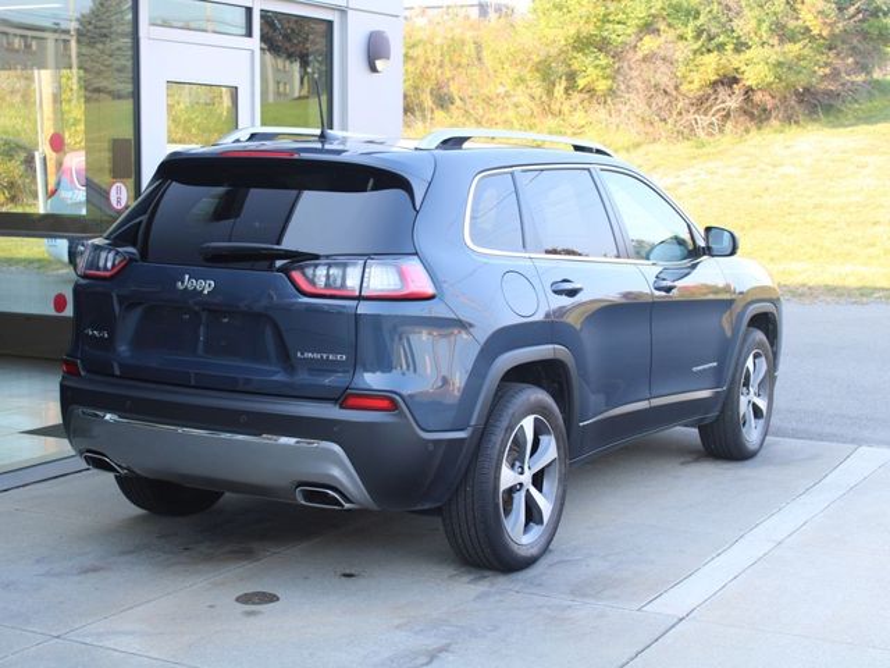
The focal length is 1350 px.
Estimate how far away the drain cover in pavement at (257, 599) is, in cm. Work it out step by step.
Opposite edges: (235, 598), (280, 598)
True size: about 17.2 cm
Apparent size = 280 - 235 = 45 px
Distance = focal length * true size / apparent size = 1350 * 17.2 / 45 = 516.0 cm
